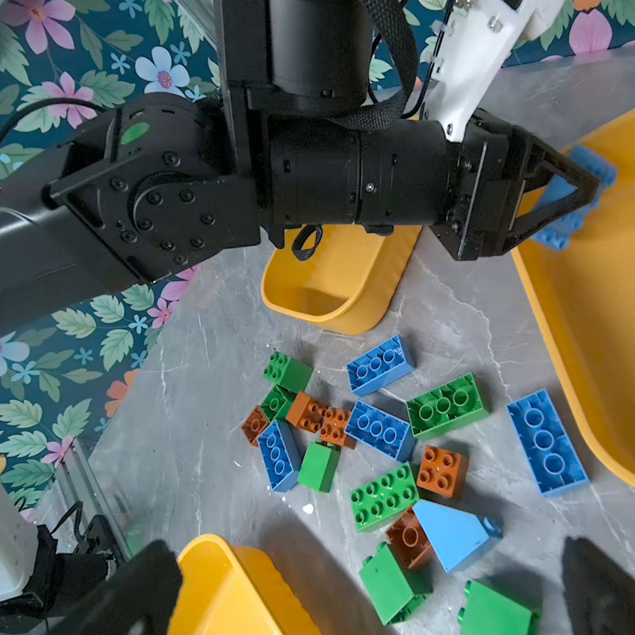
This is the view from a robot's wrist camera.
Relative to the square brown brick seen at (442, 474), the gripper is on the left.
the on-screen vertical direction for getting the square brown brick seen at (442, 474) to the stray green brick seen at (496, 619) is down
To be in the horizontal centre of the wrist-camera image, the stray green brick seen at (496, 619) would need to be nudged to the left.
